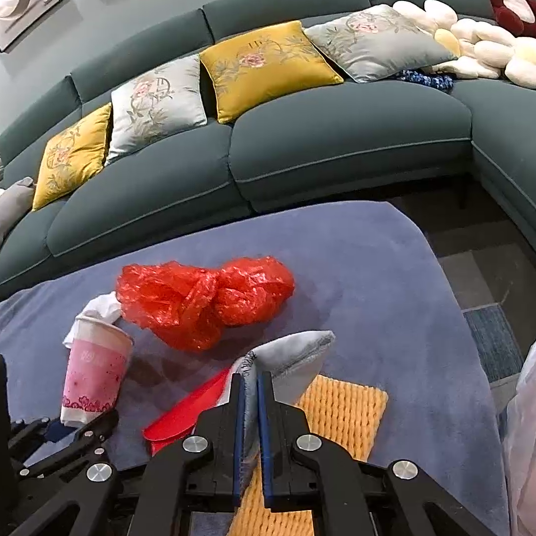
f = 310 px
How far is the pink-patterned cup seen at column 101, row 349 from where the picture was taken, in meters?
Roughly 0.23 meters from the viewpoint.
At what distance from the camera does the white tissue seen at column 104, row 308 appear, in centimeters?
About 34 centimeters from the camera.
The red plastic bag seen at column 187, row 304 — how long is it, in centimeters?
I'd say 14 centimeters.
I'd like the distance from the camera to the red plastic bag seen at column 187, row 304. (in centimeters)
It's about 24 centimeters away.
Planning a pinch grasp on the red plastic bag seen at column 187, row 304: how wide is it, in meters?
Approximately 0.07 meters.
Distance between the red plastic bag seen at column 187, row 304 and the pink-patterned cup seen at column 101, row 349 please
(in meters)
Close to 0.08 meters.
